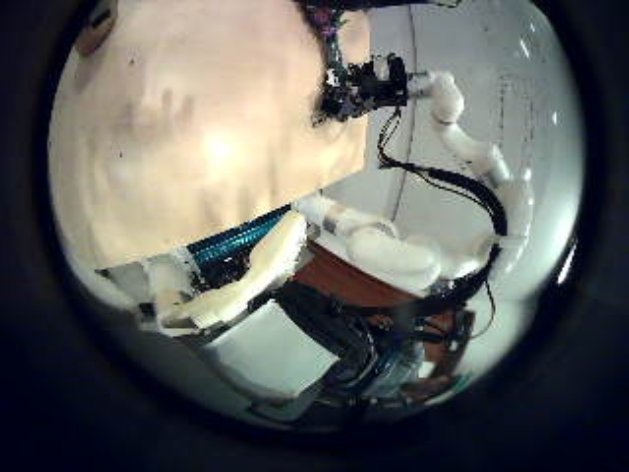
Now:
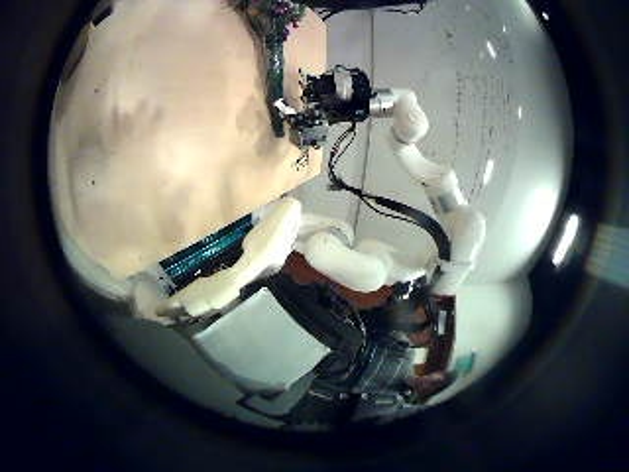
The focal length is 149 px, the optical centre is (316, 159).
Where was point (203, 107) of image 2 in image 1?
[244, 87]
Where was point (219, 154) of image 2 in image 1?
[259, 138]
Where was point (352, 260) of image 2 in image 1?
[400, 262]
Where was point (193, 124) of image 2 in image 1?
[233, 105]
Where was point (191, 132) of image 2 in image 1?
[231, 113]
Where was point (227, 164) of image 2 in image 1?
[267, 149]
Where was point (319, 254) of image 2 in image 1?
[362, 253]
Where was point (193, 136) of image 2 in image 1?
[233, 117]
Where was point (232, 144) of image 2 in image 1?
[274, 128]
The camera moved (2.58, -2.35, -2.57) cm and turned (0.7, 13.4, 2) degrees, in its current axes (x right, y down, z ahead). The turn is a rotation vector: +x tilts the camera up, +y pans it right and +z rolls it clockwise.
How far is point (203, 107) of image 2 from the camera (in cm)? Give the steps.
Match in image 1: (244, 87)
Lens distortion: too large to triangulate
Depth by eye ≈ 22.7 cm
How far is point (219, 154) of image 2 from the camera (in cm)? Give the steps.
Match in image 1: (259, 138)
Lens distortion: too large to triangulate
Depth by eye ≈ 27.4 cm
